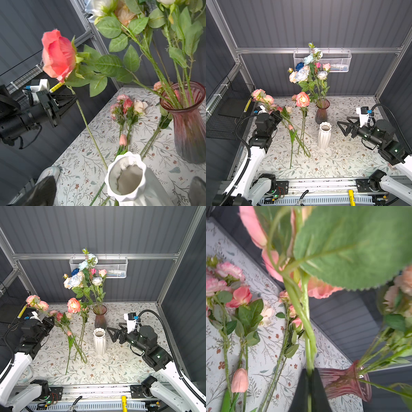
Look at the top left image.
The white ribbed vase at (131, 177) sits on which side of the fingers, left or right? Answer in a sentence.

For alignment with the white ribbed vase at (131, 177), the direction of travel is right.

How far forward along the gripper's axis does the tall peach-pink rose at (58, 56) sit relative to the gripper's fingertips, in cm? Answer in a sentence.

The fingertips would draw even with the tall peach-pink rose at (58, 56) after a forward move of 16.7 cm.

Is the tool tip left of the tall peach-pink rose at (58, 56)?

no

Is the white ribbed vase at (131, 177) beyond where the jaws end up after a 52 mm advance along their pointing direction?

yes

